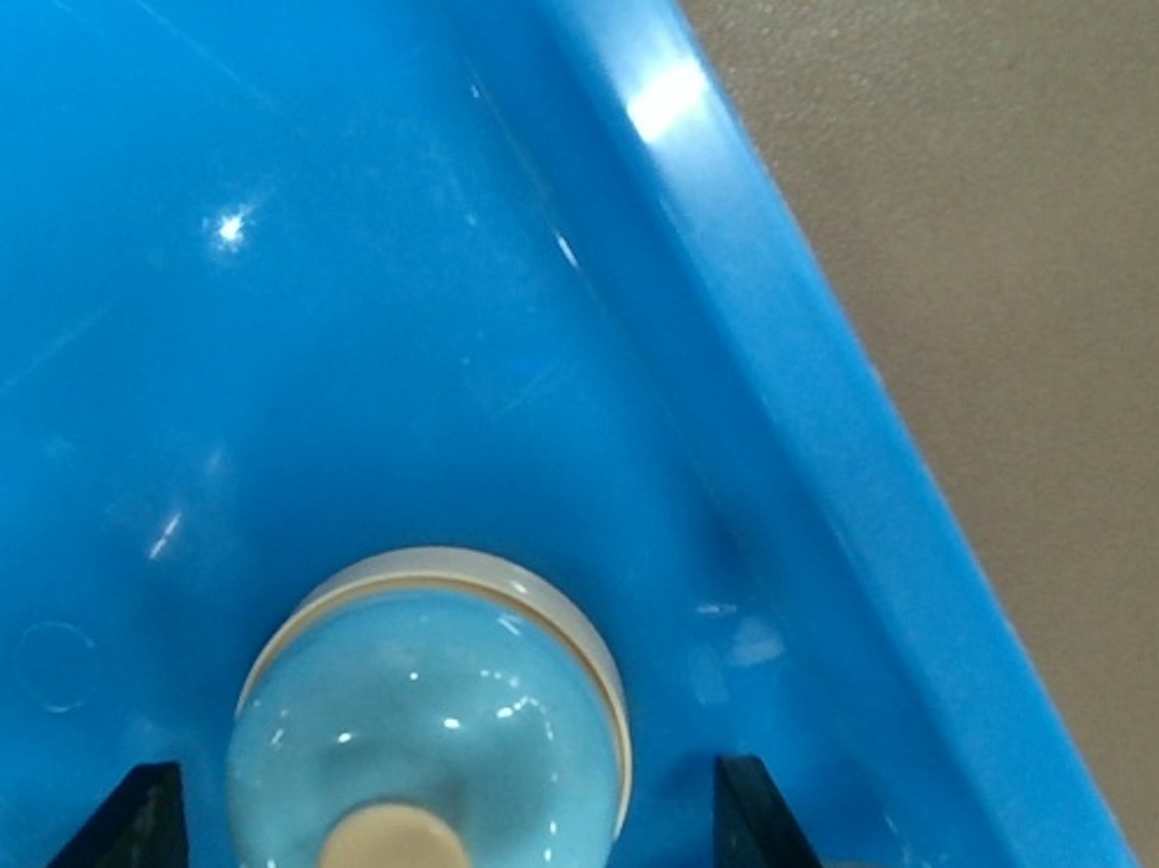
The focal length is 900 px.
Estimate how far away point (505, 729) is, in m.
0.115
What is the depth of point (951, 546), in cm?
11.2
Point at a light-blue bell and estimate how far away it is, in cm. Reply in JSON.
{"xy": [430, 792], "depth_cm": 11.0}
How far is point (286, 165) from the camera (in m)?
0.142
